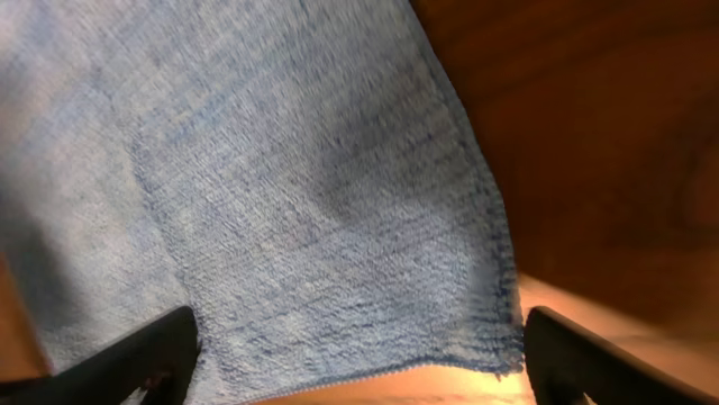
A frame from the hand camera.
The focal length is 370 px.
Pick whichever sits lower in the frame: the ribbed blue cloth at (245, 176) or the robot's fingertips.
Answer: The robot's fingertips.
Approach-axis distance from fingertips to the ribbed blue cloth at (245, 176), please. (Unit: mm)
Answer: Approximately 67mm.
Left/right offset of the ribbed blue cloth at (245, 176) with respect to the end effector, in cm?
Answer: Left by 4.5cm.
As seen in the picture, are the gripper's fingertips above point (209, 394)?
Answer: Yes.
